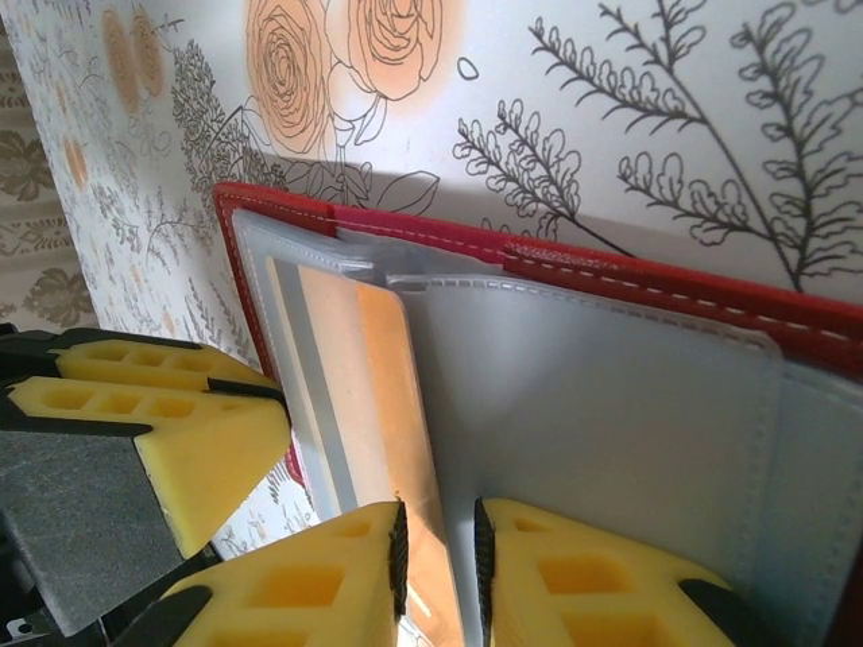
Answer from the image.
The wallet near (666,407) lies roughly 1.9 in from the fingertips.
